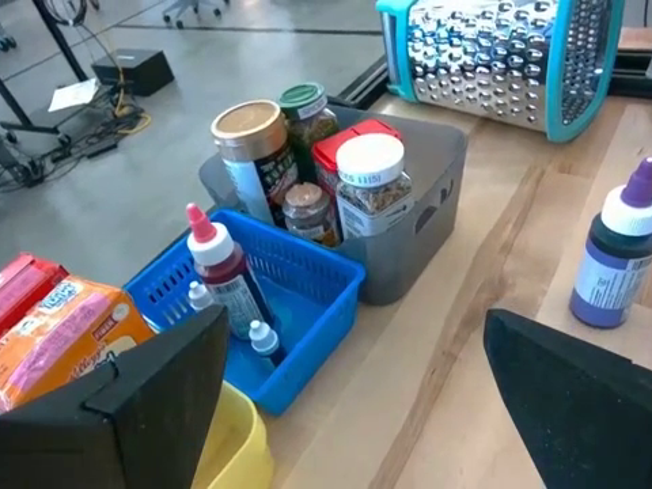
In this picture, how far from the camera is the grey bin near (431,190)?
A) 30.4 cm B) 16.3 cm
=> A) 30.4 cm
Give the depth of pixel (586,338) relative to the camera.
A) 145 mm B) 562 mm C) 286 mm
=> C) 286 mm
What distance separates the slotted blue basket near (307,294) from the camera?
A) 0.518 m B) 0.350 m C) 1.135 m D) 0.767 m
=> B) 0.350 m
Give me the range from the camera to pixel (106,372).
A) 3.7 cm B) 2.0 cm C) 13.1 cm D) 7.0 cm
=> D) 7.0 cm
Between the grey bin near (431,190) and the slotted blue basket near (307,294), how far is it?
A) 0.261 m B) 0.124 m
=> B) 0.124 m
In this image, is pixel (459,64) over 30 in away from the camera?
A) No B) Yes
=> A) No
